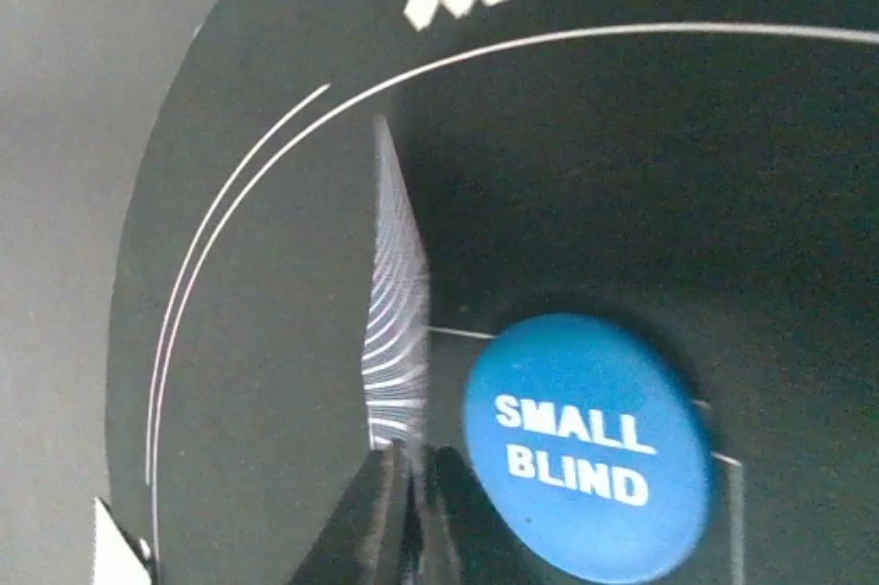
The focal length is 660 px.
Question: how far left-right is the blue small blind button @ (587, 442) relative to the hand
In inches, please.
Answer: Right by 1.2 in

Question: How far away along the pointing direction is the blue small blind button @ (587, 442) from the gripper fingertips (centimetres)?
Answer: 1.7 cm

